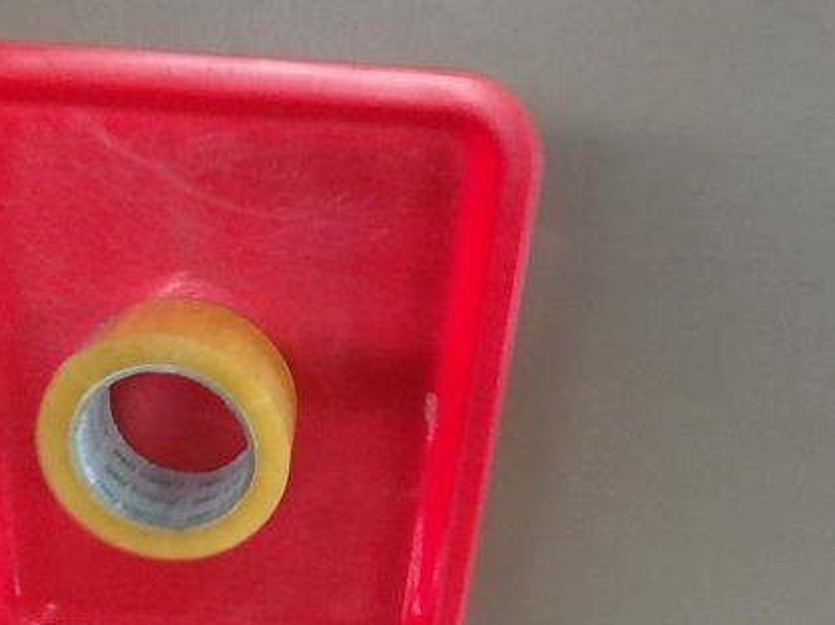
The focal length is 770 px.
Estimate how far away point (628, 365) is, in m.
0.367
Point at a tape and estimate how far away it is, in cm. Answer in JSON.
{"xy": [148, 508], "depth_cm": 36.7}
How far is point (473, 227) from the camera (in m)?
0.338
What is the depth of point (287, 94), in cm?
31.0
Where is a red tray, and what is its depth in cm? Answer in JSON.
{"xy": [343, 204], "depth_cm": 34.3}
